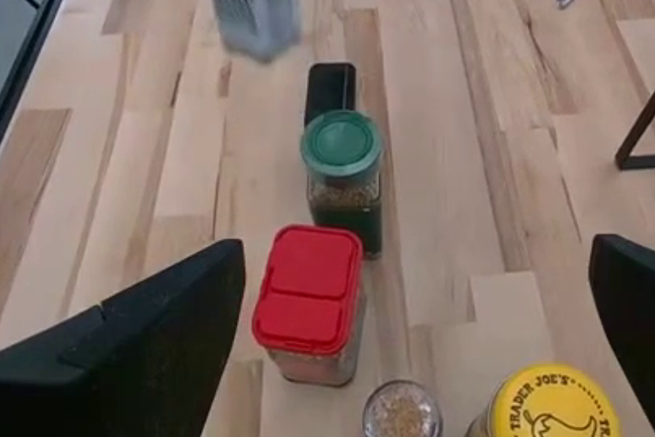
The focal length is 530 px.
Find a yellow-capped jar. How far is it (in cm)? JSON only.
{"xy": [546, 421], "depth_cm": 20.3}
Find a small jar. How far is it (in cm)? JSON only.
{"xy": [402, 423], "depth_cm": 25.0}
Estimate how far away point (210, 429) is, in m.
0.305
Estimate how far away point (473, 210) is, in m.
0.383
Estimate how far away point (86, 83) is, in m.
0.466
